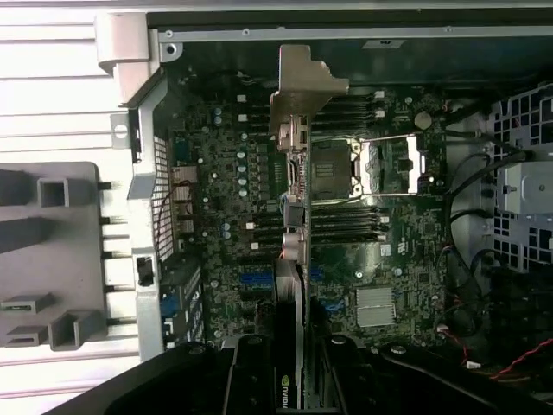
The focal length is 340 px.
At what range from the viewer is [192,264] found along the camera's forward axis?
1.144ft

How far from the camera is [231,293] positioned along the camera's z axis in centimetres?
38.5

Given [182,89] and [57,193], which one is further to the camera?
[57,193]

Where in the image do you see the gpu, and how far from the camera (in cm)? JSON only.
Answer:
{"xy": [294, 259], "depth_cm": 15.5}

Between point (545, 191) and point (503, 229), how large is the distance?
8.7 centimetres

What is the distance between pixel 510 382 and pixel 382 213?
0.203 meters

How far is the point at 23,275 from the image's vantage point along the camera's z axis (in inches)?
15.07

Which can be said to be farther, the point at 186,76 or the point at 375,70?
the point at 375,70

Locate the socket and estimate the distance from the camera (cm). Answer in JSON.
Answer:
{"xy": [333, 163], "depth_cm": 37.9}

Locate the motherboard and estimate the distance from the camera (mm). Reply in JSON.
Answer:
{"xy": [216, 174], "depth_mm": 365}

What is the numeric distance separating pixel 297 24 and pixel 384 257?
0.881 feet

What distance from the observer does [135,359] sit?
1.318 ft

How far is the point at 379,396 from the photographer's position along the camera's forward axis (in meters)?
0.076

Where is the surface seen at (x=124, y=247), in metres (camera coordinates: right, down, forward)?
(-0.175, 0.042, 0.393)

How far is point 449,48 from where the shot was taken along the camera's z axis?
0.858 ft

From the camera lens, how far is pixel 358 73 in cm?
33.7

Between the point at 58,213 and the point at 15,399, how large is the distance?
22.9 cm

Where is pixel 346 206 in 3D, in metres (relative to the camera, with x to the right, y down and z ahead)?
(0.080, -0.006, 0.384)

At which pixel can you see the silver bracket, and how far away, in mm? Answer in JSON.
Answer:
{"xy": [303, 83], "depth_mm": 119}

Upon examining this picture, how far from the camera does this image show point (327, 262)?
0.389m

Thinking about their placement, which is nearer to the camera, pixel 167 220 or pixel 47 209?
pixel 167 220
